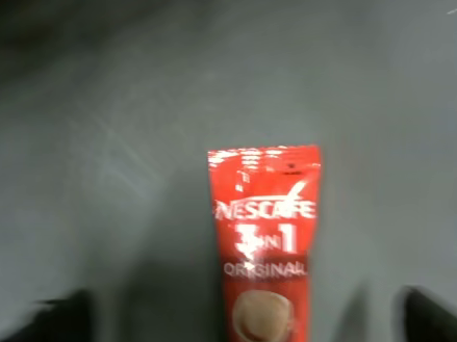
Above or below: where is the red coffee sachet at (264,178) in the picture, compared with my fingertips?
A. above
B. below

A

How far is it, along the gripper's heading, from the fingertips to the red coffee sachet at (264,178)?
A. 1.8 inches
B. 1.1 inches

B

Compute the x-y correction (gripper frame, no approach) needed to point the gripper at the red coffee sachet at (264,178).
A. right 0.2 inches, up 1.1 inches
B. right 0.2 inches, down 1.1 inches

A

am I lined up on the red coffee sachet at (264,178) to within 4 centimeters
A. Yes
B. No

A

